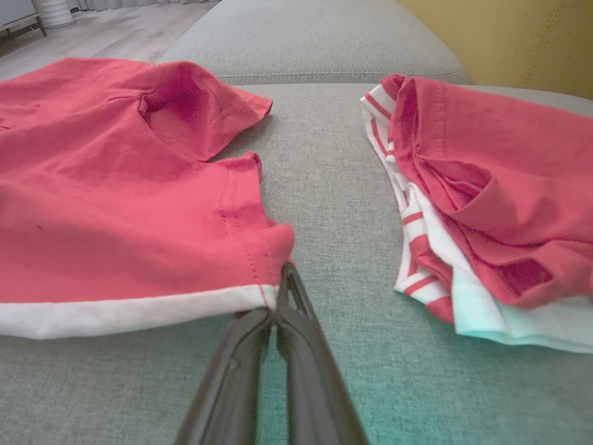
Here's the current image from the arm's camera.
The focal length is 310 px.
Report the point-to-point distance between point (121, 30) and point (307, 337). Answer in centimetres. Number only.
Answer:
295.0
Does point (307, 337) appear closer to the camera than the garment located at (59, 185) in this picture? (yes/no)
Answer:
yes
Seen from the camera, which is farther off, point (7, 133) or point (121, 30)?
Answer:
point (121, 30)
